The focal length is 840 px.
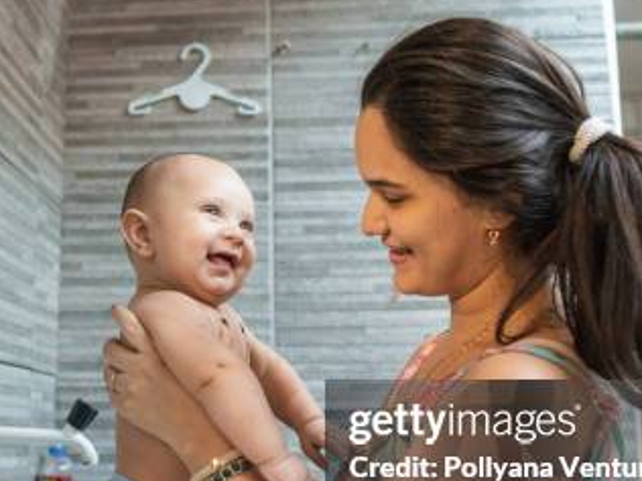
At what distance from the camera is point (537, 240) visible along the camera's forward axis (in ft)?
2.62

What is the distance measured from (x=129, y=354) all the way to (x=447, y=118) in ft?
1.35

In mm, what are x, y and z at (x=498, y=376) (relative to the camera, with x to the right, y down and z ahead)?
(140, 109, 685)

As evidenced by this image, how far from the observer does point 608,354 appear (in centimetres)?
72

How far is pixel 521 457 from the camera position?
67 centimetres

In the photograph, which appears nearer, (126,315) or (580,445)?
(580,445)

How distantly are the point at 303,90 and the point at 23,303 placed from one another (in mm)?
756

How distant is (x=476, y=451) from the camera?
2.15 feet

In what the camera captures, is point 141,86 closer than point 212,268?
No

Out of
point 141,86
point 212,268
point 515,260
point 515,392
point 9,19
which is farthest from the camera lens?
point 141,86

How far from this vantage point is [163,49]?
6.02ft

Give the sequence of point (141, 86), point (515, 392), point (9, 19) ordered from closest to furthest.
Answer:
point (515, 392) → point (9, 19) → point (141, 86)

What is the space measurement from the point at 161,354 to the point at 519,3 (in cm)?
132

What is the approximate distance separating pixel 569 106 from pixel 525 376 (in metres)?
0.26

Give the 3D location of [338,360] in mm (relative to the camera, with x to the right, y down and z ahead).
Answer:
(33, 242, 1693)

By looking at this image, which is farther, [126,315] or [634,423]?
[634,423]

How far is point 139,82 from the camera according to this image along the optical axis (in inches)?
71.7

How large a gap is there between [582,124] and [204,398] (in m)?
0.43

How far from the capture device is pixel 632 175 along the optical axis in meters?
0.73

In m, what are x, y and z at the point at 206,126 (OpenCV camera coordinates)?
(-0.25, -0.24, 1.79)

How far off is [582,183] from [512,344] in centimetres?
15

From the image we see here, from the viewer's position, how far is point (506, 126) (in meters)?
0.75

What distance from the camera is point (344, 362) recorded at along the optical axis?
1691 millimetres
